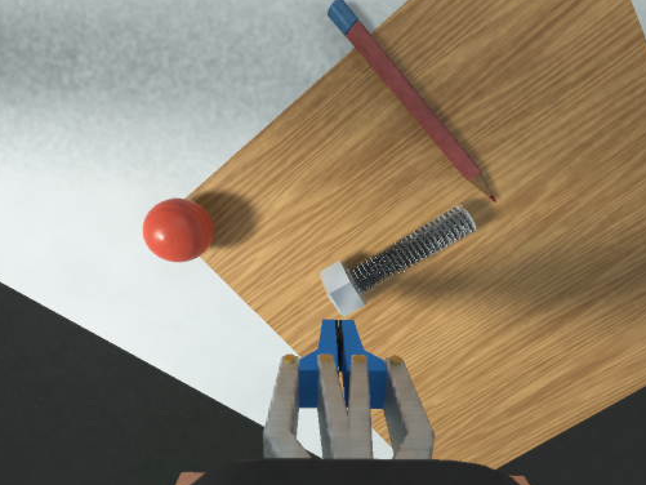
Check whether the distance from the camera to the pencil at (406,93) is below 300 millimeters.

yes

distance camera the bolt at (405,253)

180 millimeters

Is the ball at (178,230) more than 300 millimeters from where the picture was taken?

no

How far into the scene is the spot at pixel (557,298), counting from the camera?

220 millimeters

